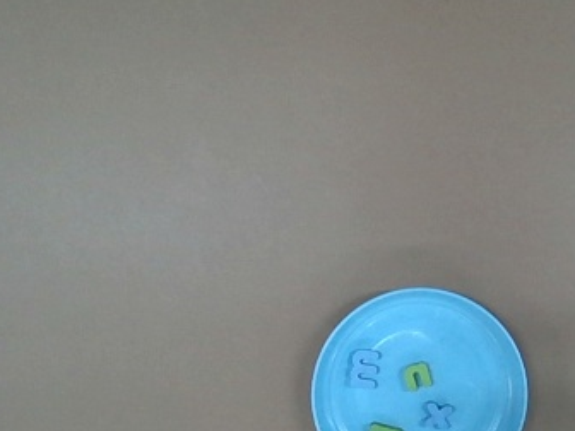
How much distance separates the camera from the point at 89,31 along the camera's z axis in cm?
67.4

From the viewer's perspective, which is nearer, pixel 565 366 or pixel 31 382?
pixel 565 366

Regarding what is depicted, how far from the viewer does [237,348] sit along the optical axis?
637 millimetres

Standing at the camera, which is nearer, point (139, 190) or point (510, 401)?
point (510, 401)

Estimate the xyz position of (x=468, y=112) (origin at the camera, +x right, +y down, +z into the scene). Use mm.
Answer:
(172, -99, 626)

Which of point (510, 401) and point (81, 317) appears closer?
point (510, 401)

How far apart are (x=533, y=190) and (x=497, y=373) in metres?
0.179

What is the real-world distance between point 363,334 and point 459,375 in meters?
0.099

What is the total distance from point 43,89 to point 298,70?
0.784 feet

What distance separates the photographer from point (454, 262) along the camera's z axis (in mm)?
618

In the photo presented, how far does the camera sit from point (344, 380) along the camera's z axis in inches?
24.18

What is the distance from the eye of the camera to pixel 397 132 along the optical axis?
633mm

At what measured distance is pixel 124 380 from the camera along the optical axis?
64.8cm

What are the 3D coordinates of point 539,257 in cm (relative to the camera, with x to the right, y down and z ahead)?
(24.1, 3.9, 60.7)

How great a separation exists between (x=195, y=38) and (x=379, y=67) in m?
0.174

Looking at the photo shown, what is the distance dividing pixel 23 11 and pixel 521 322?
553mm

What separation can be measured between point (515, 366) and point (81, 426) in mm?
414

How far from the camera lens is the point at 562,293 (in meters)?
0.602

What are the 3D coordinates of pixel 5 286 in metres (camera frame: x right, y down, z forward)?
(-0.261, 0.069, 0.667)

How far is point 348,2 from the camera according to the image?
2.123 ft

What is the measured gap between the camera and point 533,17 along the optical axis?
62.5cm
